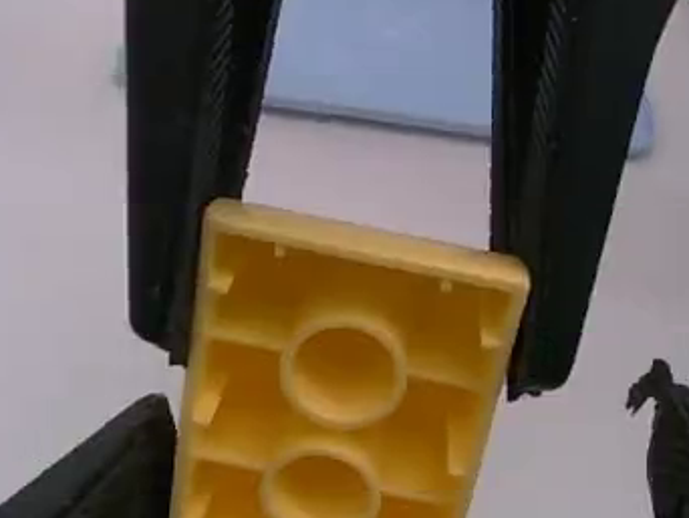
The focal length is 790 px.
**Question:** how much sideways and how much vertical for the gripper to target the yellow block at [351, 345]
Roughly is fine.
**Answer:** Left 1 cm and up 2 cm.

